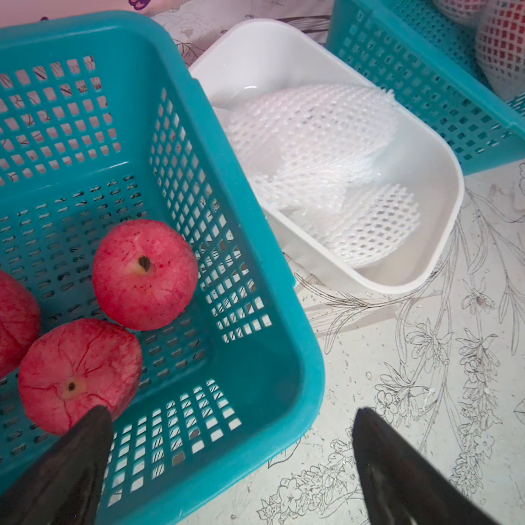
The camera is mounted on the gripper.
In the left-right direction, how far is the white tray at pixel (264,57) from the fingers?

3.0 centimetres right.

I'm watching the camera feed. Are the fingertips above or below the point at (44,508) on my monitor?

Above.

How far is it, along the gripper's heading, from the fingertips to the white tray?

28.2 centimetres.

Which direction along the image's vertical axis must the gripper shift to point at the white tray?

Up.

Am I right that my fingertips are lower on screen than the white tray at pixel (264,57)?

Yes.

